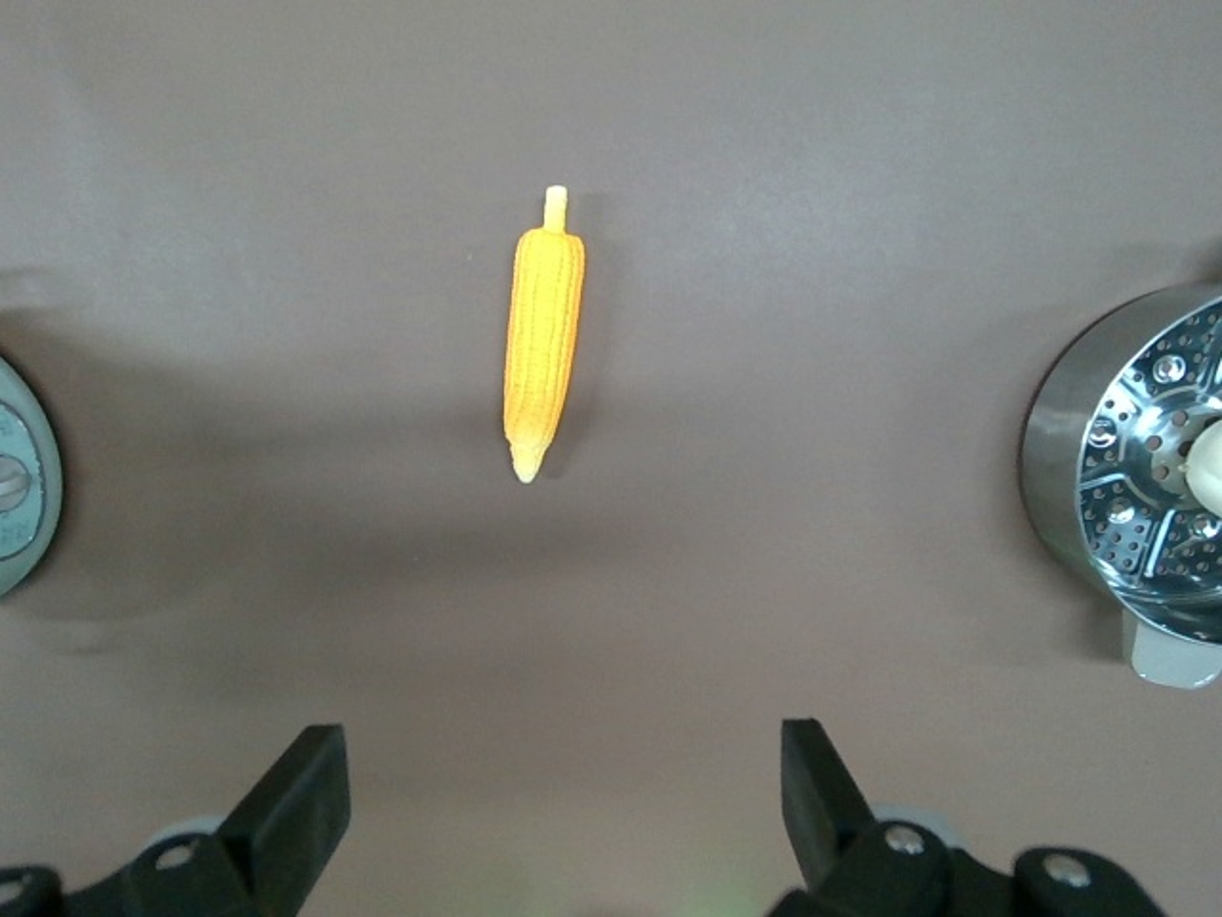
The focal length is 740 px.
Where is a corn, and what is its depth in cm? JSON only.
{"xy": [548, 262], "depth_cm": 50.4}
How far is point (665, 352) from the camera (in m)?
0.550
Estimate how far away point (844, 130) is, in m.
0.509
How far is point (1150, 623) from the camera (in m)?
0.486
